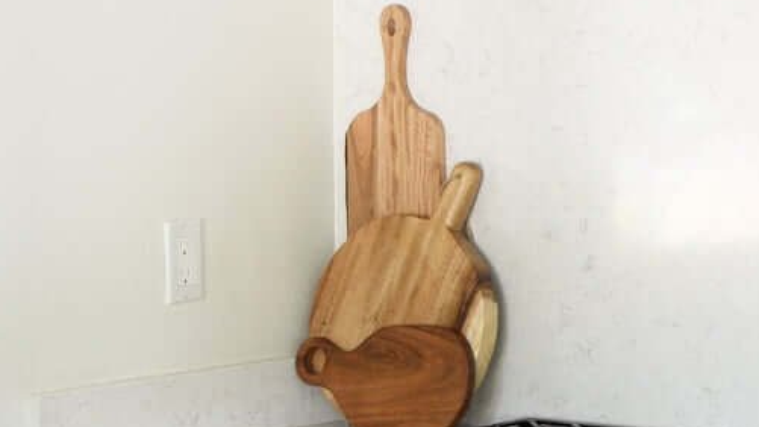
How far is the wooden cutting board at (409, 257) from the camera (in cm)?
329.9
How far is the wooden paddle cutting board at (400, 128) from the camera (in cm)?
334.8
